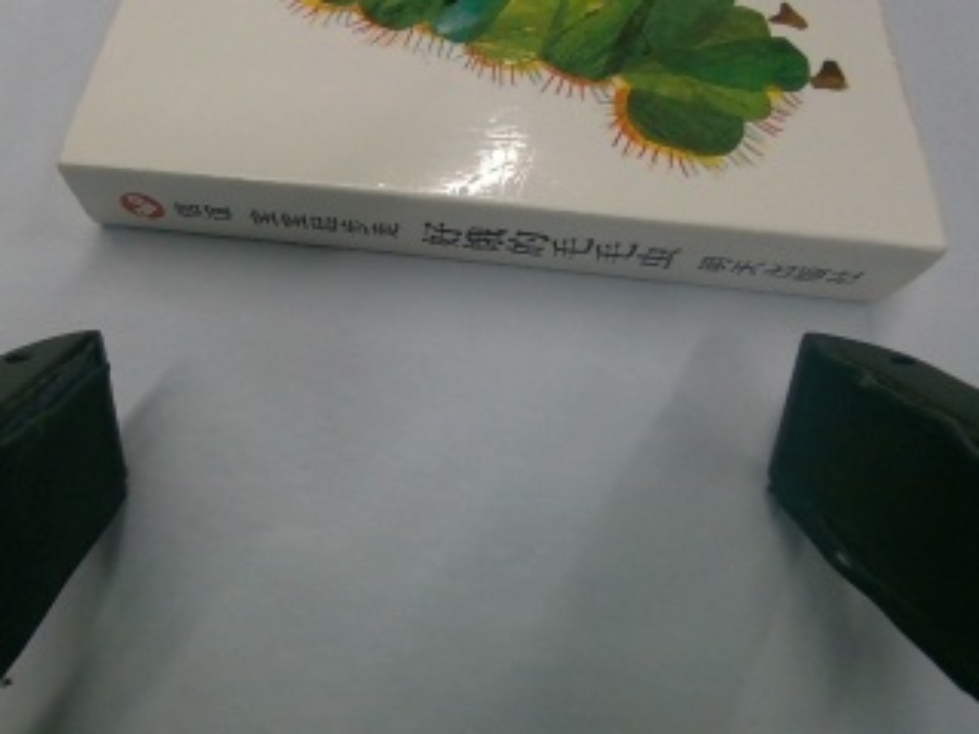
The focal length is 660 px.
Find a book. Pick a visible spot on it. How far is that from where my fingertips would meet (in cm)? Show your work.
Where the fingertips would meet: pixel (464, 405), depth: about 11.2 cm
Book: pixel (491, 139), depth: about 10.6 cm
Forward = object depth - fingertip depth = 10.6 - 11.2 = -0.6 cm
Right of the fingertips: about 0.4 cm
Down from the fingertips: about -4.3 cm
Straight-line distance = sqrt(forward^2 + right^2 + down^2) = sqrt((-0.6)^2 + 0.4^2 + (-4.3)^2) = 4.4 cm
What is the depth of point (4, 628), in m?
0.066
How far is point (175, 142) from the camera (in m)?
0.104
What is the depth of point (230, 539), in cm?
9.5
